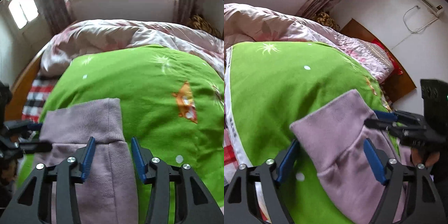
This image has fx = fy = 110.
| measured depth of the green cartoon-print blanket near (277, 89) (centimetres) | 11.5 |
| farther-by the spot at (347, 125) vs the spot at (338, 189) (centimetres) | 4.4 |
| the spot at (366, 28) vs the spot at (278, 125) depth delta (centimetres) | 116.4 |
| camera-nearest of the spot at (392, 87) and the spot at (346, 124) | spot at (346, 124) |
| range to the spot at (353, 34) (centimetres) | 136.6 |
| range the green cartoon-print blanket near (277, 89) to the spot at (347, 125) (centimetres) | 10.1 |
